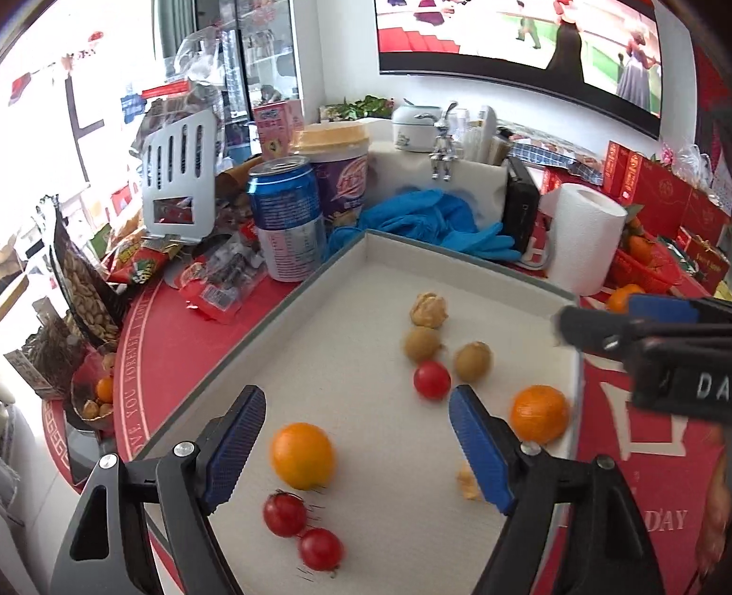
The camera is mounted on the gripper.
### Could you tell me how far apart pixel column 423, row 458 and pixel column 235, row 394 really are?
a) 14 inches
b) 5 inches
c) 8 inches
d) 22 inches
b

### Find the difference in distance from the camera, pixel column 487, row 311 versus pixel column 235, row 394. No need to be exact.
2 inches.

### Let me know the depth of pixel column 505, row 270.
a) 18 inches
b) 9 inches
b

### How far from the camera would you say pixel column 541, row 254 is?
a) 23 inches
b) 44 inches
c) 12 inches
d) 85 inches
c

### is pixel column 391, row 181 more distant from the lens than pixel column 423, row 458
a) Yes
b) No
a

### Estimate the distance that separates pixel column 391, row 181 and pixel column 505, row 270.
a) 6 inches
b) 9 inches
a

